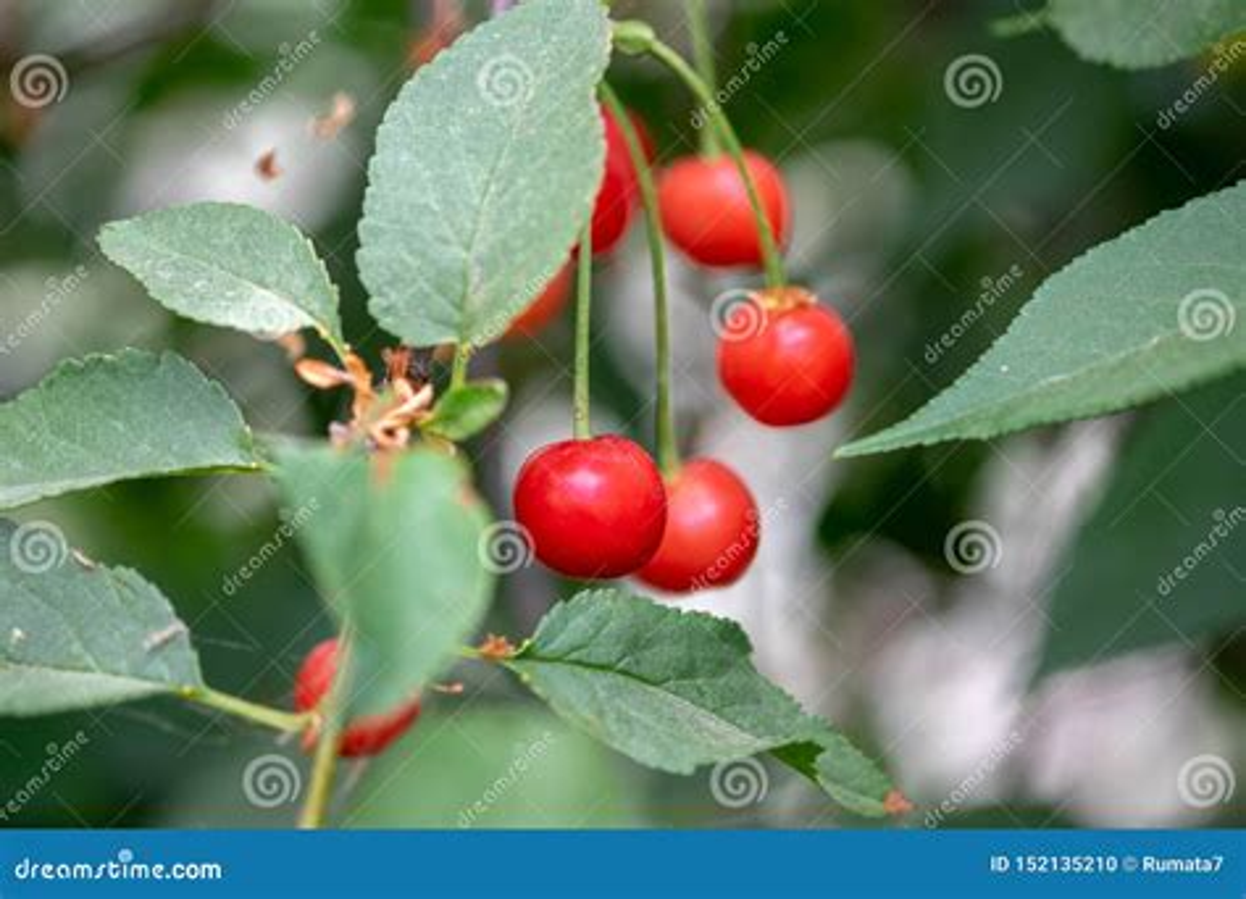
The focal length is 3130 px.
- Which of the spot at pixel (x=479, y=266) and the cherry stem at (x=655, y=272) is at the front, depth-wise?
(A) the spot at pixel (x=479, y=266)
(B) the cherry stem at (x=655, y=272)
- A
- I want to know how far the red cherry at (x=592, y=506) is from the camera.
(A) 56.6 centimeters
(B) 85.4 centimeters
(C) 37.5 centimeters
(D) 128.7 centimeters
- C
- Please tell me the depth of the green leaf at (x=682, y=695) as seen from the camera.
(A) 3.8 centimeters
(B) 36.7 centimeters
(C) 8.0 centimeters
(D) 17.2 centimeters
- B
- Of the spot at pixel (x=392, y=682) and the spot at pixel (x=797, y=127), which sits deeper in the scene?
(A) the spot at pixel (x=797, y=127)
(B) the spot at pixel (x=392, y=682)
- A
- Find the depth of the spot at pixel (x=1044, y=208).
(A) 30.5 centimeters
(B) 16.9 centimeters
(C) 55.0 centimeters
- C
- What's the straight distance from the cherry stem at (x=655, y=272) over to the green leaf at (x=682, y=695)?
(A) 4.2 centimeters
(B) 8.1 centimeters
- B
